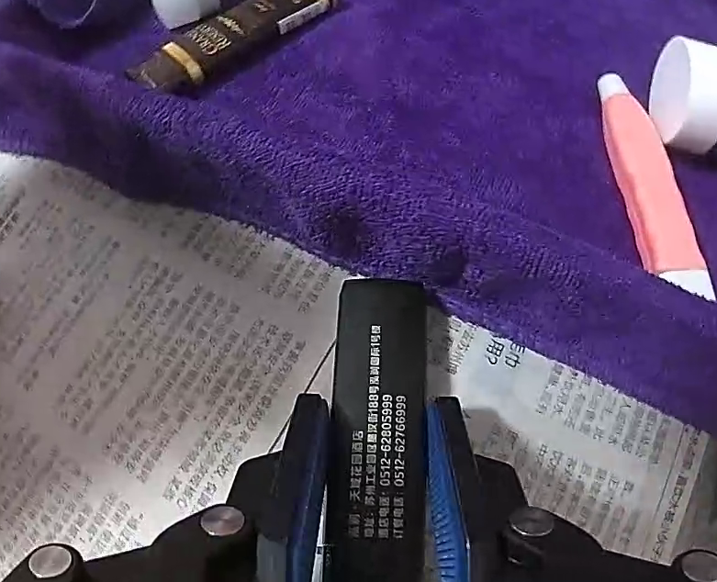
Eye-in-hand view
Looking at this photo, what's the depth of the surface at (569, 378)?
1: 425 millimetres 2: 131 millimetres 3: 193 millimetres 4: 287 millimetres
2

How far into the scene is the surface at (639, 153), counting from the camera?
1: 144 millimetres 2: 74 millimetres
1

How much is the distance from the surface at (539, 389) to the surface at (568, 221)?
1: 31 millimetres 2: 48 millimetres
2

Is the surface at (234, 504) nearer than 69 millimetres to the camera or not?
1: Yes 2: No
2

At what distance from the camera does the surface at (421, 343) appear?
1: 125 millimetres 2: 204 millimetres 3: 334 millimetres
1

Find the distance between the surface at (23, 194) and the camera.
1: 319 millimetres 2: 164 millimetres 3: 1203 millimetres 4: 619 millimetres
2

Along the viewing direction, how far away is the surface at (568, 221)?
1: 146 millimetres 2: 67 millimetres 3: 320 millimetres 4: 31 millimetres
1

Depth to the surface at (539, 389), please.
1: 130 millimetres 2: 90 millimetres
1

